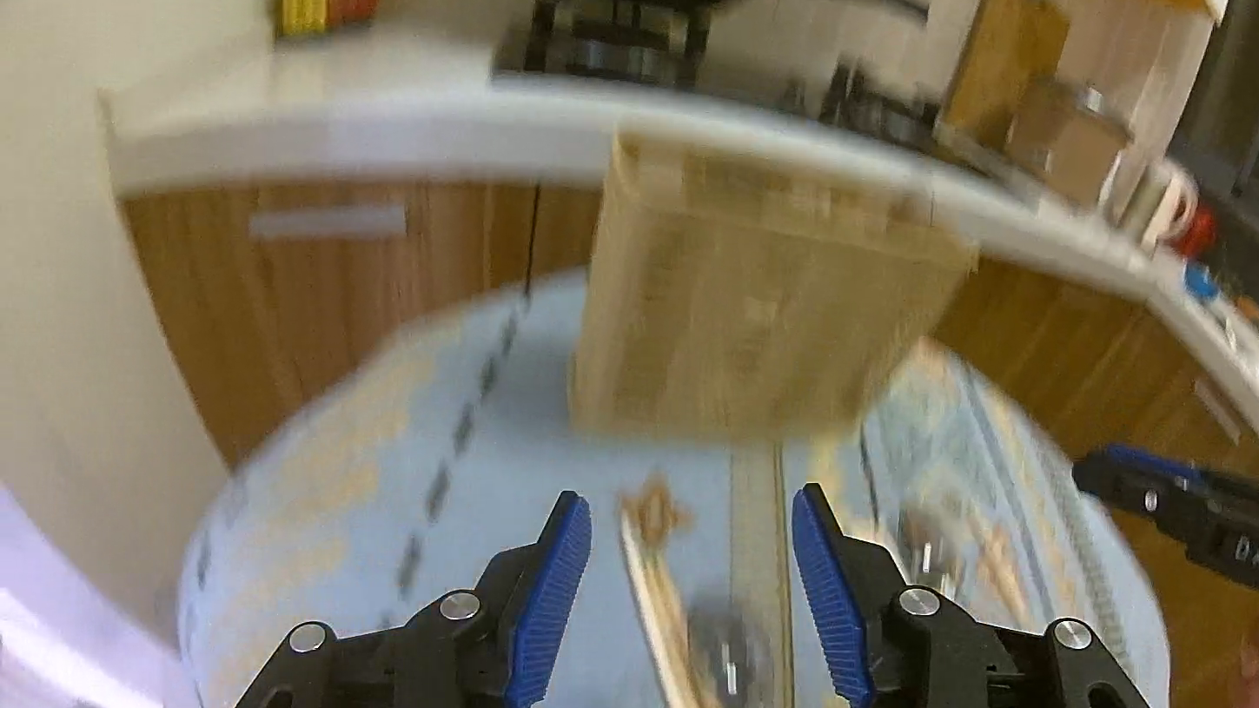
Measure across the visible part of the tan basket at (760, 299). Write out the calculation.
Real size ≈ 15.3 cm
Edge pixels: (752, 437), (800, 166)
Size in the image = √((800 − 752)² + (437 − 166)²) = 275 px
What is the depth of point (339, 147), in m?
0.295
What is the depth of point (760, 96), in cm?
56.0
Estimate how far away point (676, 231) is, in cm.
20.1
